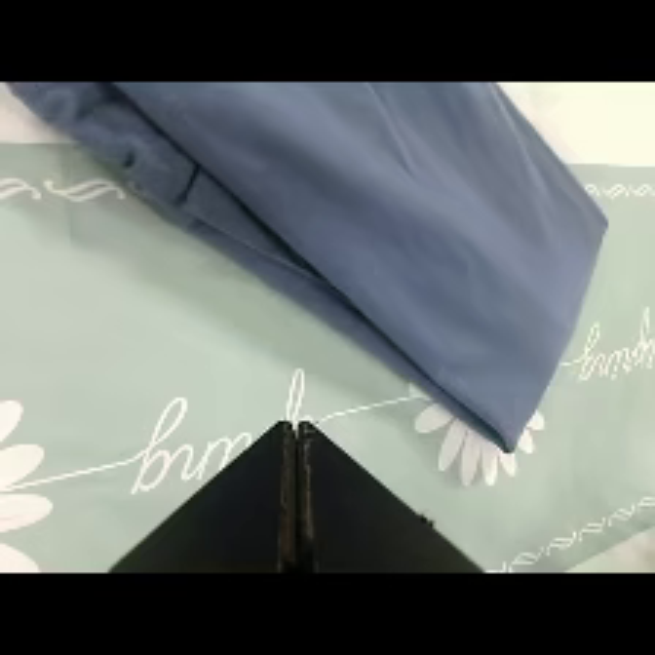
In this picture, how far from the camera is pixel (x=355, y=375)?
373 mm

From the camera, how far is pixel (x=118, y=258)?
303 mm

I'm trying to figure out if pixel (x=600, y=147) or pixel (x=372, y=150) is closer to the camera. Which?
Pixel (x=372, y=150)

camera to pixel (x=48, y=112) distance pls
289 mm

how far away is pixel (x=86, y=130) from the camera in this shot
297 mm

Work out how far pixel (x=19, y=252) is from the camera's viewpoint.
280 mm

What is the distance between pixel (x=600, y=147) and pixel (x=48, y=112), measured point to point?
393 mm

